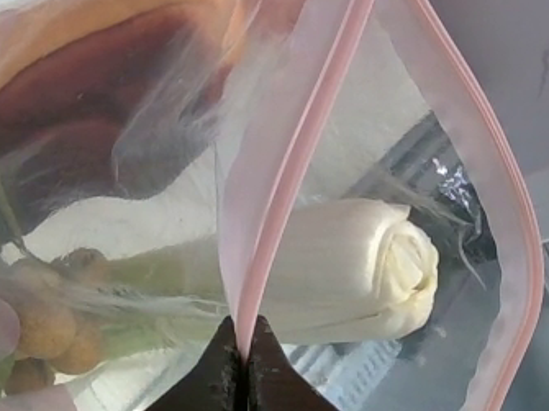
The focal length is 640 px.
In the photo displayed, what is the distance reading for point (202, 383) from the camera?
0.328 feet

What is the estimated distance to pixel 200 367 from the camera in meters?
0.108

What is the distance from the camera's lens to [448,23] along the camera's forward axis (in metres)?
0.782

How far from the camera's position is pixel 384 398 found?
0.585m

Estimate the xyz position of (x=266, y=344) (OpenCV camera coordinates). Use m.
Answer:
(-0.002, 0.027, 0.122)

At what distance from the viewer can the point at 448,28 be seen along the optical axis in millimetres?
784

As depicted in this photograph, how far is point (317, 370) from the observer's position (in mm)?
537

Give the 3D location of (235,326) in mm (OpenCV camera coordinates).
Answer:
(-8, 25, 128)

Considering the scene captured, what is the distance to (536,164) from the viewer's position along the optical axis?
809mm

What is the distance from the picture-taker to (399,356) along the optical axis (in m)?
0.612

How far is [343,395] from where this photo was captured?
0.551m
